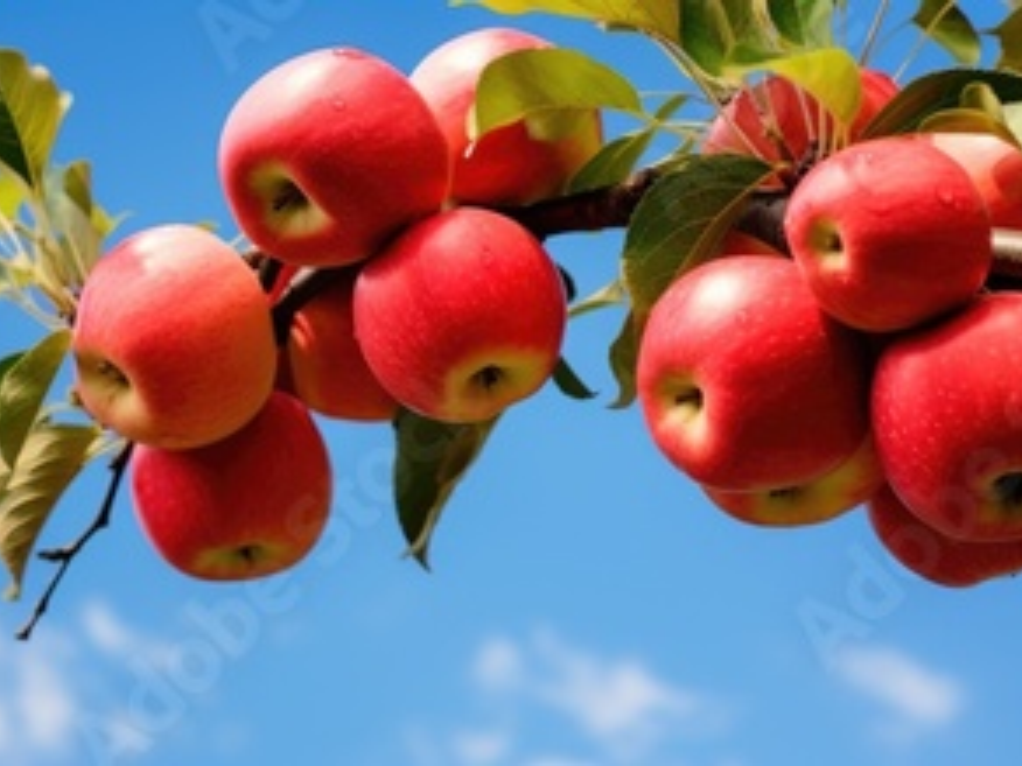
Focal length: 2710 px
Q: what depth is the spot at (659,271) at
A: Roughly 32.7 inches.
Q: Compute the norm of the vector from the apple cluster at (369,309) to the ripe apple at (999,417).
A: I'd say 7.8 inches.
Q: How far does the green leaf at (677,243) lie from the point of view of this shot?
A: I'd estimate 32.6 inches.
